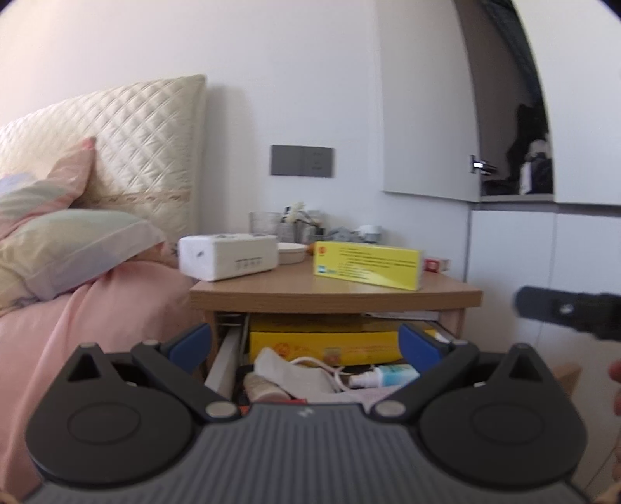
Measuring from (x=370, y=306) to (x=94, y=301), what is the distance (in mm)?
361

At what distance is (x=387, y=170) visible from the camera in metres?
0.777

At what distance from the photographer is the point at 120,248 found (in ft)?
1.265

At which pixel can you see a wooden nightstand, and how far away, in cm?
[333, 296], 34.4 cm

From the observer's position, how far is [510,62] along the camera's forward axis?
0.737 m

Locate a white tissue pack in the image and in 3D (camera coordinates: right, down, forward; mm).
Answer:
[229,259], at (-108, 3, 385)

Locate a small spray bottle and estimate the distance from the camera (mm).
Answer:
(382, 376), 347 mm

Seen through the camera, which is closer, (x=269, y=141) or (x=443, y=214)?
(x=269, y=141)

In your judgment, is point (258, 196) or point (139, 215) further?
point (258, 196)

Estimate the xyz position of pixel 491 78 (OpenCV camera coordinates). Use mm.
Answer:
(683, -668, 748)

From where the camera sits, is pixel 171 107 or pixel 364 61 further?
pixel 364 61

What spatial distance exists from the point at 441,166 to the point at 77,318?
0.933 m

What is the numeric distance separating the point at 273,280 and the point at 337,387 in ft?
0.557

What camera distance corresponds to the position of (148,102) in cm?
57.2

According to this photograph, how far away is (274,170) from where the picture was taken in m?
0.762

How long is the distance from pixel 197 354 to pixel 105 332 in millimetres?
246

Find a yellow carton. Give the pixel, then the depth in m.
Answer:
[324, 341], 0.368 m

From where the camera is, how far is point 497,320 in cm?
69.2

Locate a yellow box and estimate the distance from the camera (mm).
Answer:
(367, 264), 397 mm

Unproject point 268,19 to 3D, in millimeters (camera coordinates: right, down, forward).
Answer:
(-128, -763, 679)

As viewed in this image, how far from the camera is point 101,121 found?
555 millimetres

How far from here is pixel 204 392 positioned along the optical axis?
65 mm
